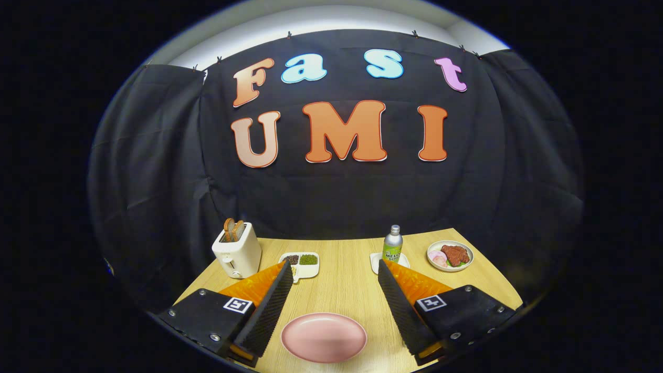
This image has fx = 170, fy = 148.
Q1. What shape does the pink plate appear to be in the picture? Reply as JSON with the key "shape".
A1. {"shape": "oval"}

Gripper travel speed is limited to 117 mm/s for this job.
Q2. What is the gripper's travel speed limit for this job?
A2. The gripper's travel speed limit is 117 mm/s.

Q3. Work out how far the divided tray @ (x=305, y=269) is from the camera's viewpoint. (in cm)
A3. The depth is 51.7 centimetres.

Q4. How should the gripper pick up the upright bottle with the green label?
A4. Grip its sides gently and keep it upright.

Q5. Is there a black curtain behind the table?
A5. Yes, a black curtain hangs behind the table.

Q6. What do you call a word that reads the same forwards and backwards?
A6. A palindrome

